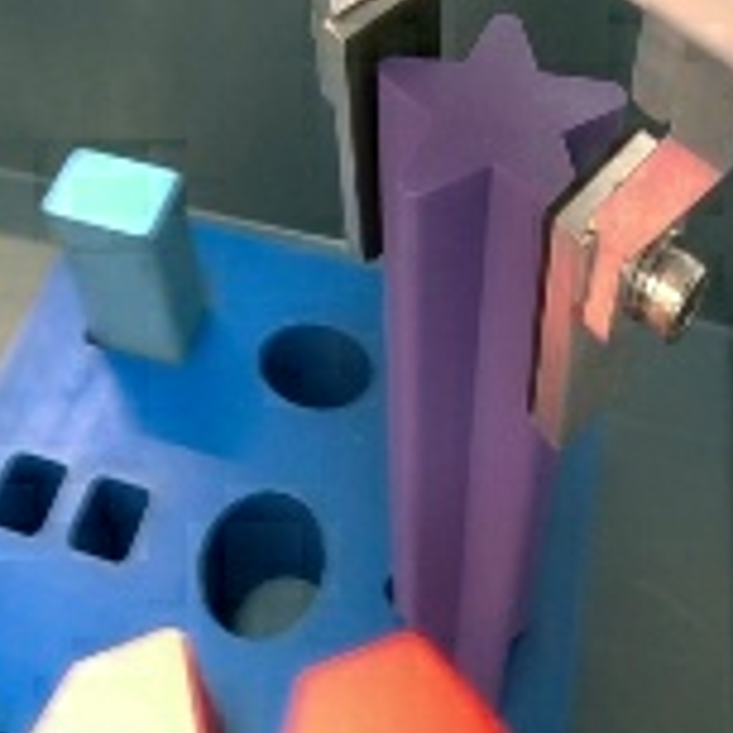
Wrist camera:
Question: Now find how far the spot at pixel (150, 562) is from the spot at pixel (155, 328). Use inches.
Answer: 2.7 inches

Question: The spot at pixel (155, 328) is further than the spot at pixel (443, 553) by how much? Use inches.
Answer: 4.5 inches

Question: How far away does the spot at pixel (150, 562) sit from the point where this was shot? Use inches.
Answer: 10.2 inches

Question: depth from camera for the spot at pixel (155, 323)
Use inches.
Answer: 11.4 inches

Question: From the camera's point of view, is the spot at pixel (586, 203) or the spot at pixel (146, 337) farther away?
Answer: The spot at pixel (146, 337)

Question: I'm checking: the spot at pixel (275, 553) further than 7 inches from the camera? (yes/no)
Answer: Yes

